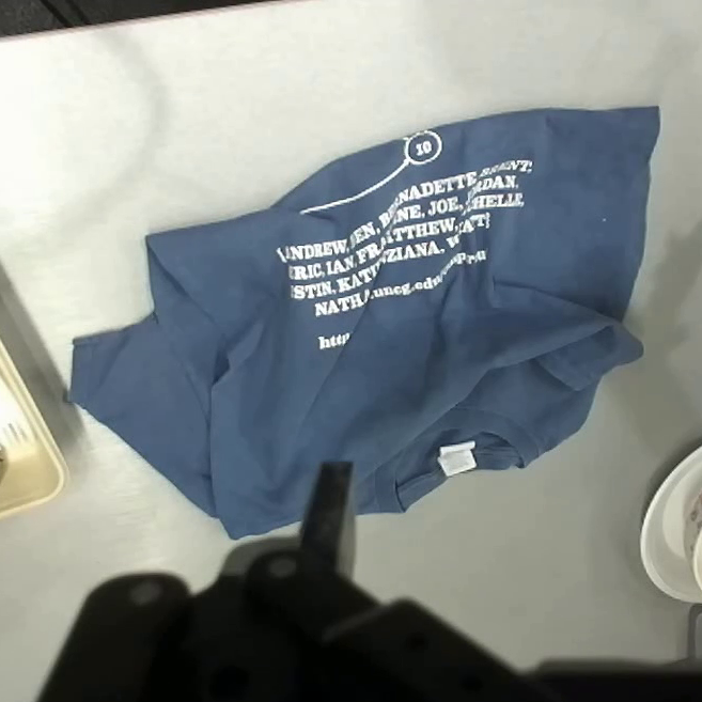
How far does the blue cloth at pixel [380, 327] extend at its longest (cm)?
49.2

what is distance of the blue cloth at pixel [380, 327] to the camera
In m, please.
0.662

